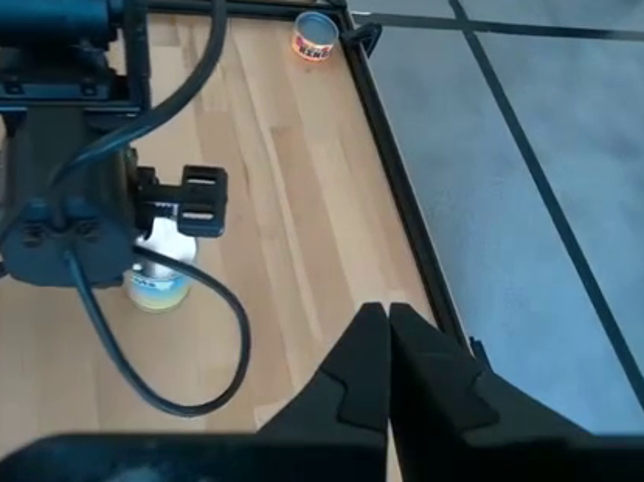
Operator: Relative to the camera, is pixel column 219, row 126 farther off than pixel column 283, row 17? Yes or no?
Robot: No.
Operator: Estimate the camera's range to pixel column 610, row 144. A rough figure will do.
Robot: 2.3 m.
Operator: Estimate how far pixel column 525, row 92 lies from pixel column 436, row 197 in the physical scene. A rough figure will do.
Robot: 0.8 m.
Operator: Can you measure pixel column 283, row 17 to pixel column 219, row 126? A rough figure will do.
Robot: 0.2 m.
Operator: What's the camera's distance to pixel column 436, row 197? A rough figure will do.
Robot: 1.8 m.
